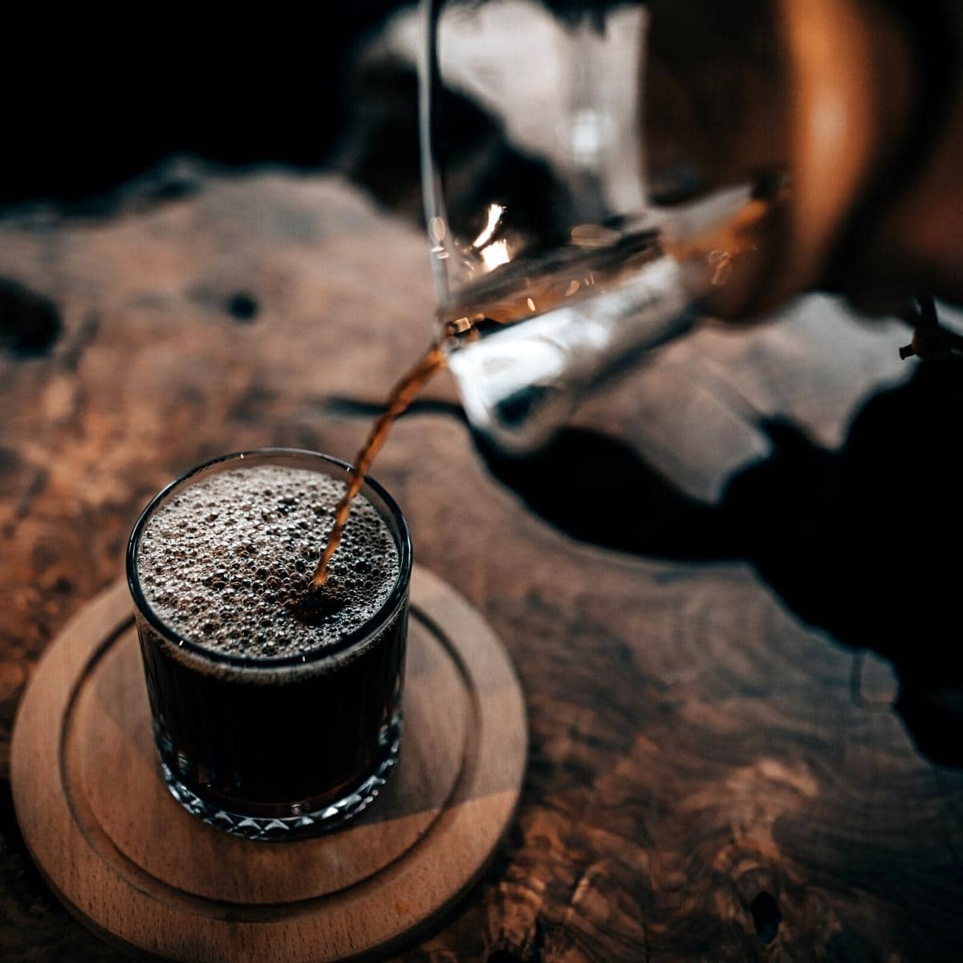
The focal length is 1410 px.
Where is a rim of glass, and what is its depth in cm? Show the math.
Pixel: (274, 660)
Endpoints: (126, 567), (409, 571)
Apparent span = sqrt((409 - 126)**2 + (571 - 567)**2) = 283 px
Physical span ~ 7.7 cm
Depth = focal length * physical span / apparent span = 1410 * 7.7 / 283 = 38.4 cm
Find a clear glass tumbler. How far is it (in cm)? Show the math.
Pixel: (278, 703)
Endpoints: (271, 836), (286, 448)
Apparent span = sqrt((286 - 271)**2 + (836 - 448)**2) = 388 px
Physical span ~ 11.1 cm
Depth = focal length * physical span / apparent span = 1410 * 11.1 / 388 = 40.3 cm
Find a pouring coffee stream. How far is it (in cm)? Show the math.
Pixel: (374, 447)
Endpoints: (312, 586), (435, 343)
Apparent span = sqrt((435 - 312)**2 + (586 - 343)**2) = 272 px
Physical span ~ 8.3 cm
Depth = focal length * physical span / apparent span = 1410 * 8.3 / 272 = 43.0 cm
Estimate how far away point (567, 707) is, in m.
0.467
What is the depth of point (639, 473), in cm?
54.6
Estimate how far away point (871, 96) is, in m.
0.421
